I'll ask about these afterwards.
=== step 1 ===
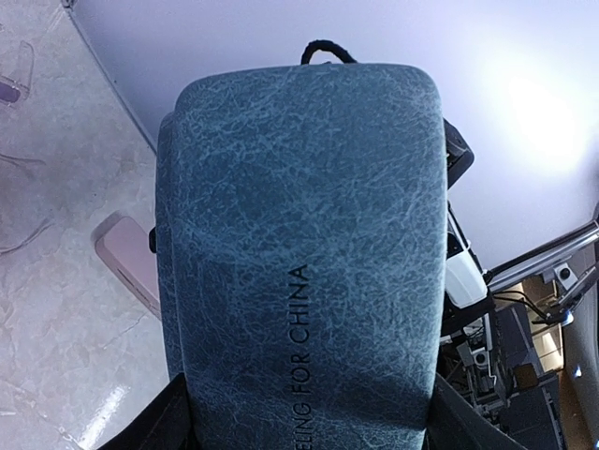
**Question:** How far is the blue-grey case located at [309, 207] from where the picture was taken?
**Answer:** 6.4 centimeters

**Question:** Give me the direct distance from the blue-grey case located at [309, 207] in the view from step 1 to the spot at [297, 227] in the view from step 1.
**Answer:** 0.4 centimeters

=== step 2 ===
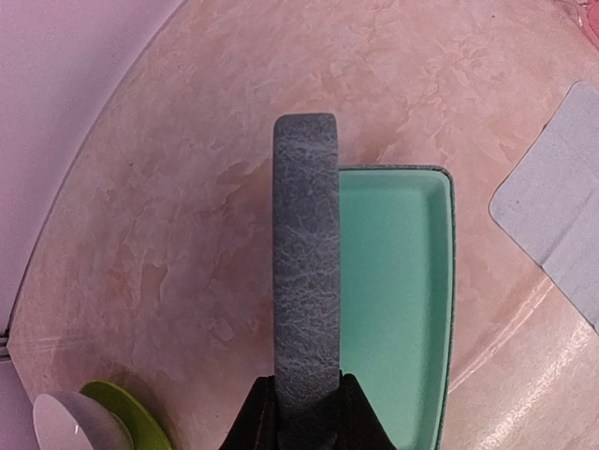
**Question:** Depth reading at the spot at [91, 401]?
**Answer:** 22.0 centimeters

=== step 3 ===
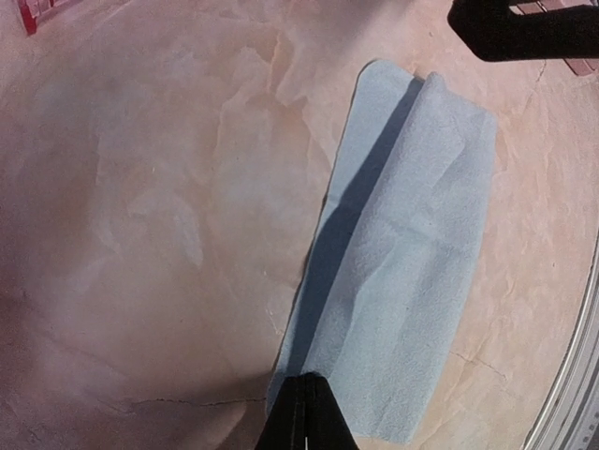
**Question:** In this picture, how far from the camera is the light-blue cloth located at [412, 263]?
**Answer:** 10.8 centimeters

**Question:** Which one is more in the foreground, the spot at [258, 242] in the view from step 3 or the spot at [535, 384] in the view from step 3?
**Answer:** The spot at [258, 242] in the view from step 3

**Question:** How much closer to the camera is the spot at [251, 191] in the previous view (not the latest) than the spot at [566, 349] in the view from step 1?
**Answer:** 325.6 centimeters

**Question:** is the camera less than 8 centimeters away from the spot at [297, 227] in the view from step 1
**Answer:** Yes

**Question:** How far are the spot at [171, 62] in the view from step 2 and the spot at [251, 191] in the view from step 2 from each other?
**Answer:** 17.4 centimeters

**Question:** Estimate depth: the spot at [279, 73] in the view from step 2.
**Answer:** 24.0 centimeters

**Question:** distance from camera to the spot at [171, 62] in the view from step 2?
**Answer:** 28.4 centimeters

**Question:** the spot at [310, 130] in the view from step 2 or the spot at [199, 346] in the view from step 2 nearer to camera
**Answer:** The spot at [310, 130] in the view from step 2

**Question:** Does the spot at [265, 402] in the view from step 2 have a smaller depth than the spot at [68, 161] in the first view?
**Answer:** Yes

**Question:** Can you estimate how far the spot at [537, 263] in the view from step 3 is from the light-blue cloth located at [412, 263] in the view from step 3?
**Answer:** 8.4 centimeters

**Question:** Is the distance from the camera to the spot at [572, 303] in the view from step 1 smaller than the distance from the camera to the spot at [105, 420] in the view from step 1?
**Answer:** No

